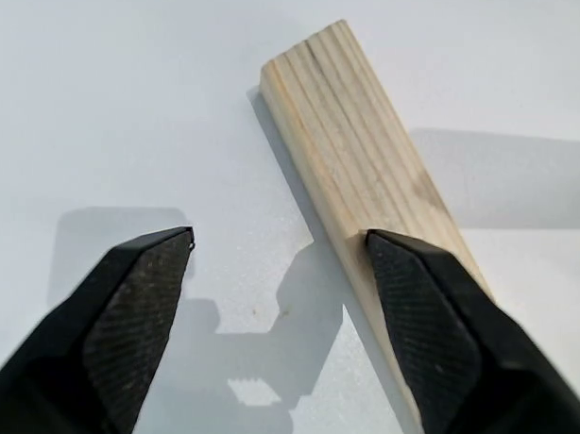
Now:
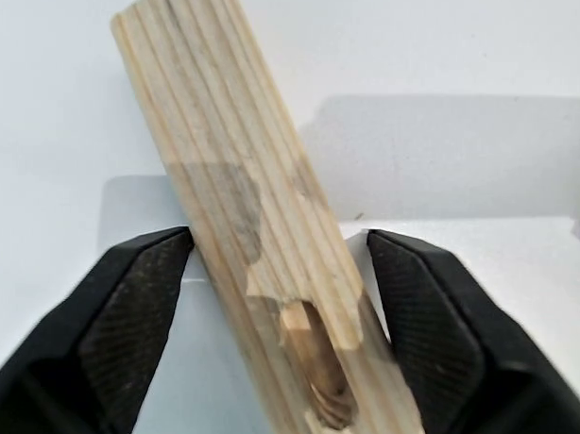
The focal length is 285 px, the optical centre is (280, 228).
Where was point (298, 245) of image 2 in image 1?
hidden
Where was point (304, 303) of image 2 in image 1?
hidden
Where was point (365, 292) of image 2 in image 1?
hidden
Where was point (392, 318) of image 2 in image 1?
on the gripper
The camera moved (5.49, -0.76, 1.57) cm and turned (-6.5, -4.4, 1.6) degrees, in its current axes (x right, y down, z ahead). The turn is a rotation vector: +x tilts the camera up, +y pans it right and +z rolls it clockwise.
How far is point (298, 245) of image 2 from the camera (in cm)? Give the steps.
Same point in image 1: hidden, so can't triangulate
Estimated depth ~ 8.2 cm
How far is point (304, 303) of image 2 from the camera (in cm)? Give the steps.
Same point in image 1: hidden, so can't triangulate
Estimated depth ~ 8.4 cm
